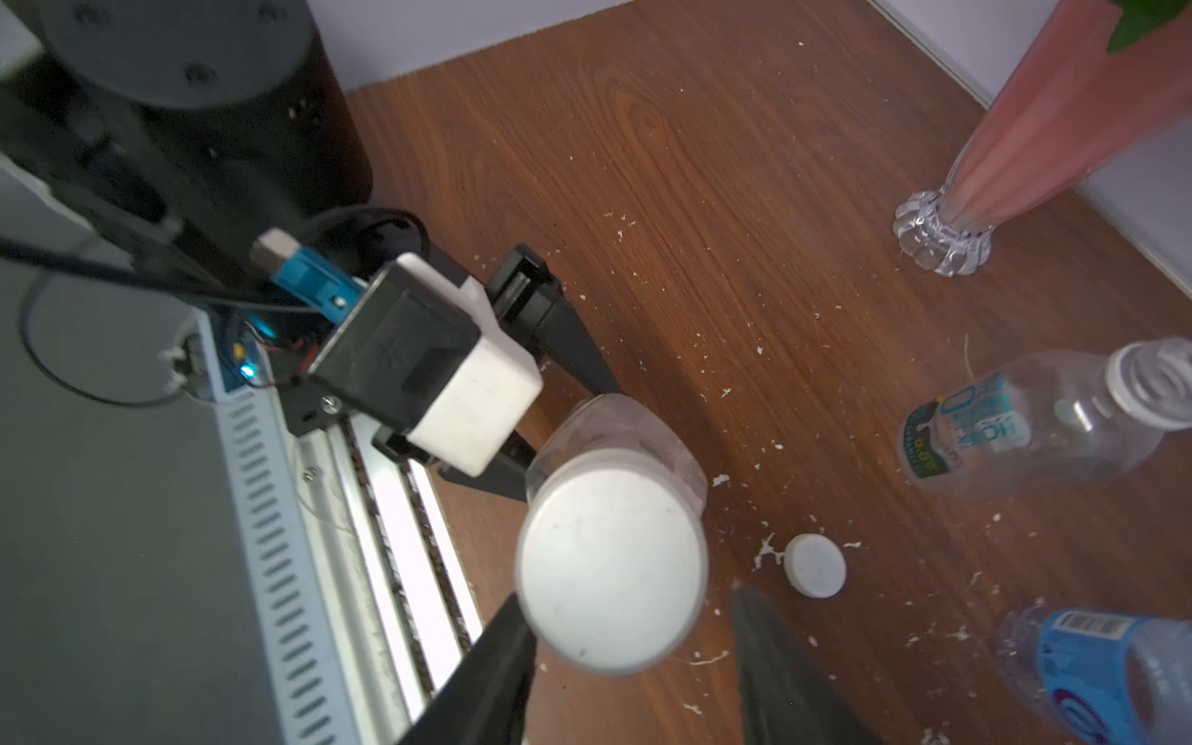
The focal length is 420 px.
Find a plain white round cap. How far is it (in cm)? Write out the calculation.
Position in the image: (610, 570)
Endpoints: (524, 524), (703, 598)
Span in the image = √((703 − 524)² + (598 − 524)²) = 194 px
True span ≈ 3.7 cm
Depth = focal length × true span ÷ span in the image = 420 × 3.7 ÷ 194 = 8.0 cm
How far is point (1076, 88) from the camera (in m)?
0.253
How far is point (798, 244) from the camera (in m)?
0.424
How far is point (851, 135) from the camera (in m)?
0.486
